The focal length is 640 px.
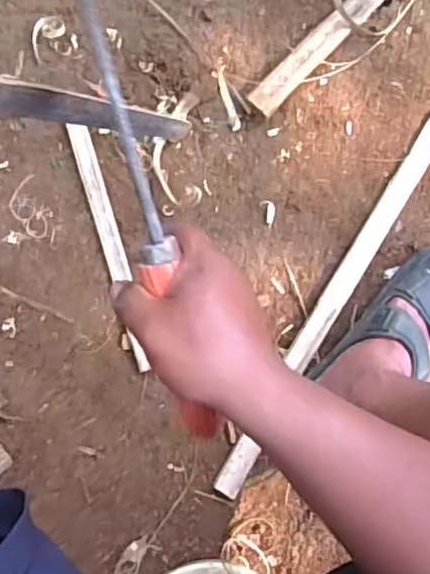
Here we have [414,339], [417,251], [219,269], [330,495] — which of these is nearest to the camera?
[330,495]

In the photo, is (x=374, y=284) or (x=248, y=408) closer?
(x=248, y=408)

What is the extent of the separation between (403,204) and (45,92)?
0.517m

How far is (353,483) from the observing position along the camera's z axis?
0.348 m

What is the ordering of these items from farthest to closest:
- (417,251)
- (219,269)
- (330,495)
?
1. (417,251)
2. (219,269)
3. (330,495)

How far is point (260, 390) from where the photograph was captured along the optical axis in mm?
365

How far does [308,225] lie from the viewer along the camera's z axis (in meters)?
0.811

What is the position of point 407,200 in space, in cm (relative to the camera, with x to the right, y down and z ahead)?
(24.6, -11.0, 81.4)

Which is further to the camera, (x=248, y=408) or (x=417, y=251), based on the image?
(x=417, y=251)

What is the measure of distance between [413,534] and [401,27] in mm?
713

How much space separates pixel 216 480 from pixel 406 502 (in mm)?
442

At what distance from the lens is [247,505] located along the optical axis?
2.461ft

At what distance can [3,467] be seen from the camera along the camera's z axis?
0.751m

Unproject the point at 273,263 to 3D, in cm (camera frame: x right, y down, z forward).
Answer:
(7.4, -2.9, 80.0)

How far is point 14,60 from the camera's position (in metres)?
0.814

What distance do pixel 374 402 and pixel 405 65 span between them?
0.463 m

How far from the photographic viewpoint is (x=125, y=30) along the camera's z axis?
82.6 cm

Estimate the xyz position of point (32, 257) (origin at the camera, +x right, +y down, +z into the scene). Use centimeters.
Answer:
(-21.8, -3.5, 78.0)

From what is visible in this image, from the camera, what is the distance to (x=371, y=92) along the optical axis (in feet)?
2.729

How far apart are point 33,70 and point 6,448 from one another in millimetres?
457

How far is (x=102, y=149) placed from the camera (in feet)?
2.639

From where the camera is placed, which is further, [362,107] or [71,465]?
[362,107]
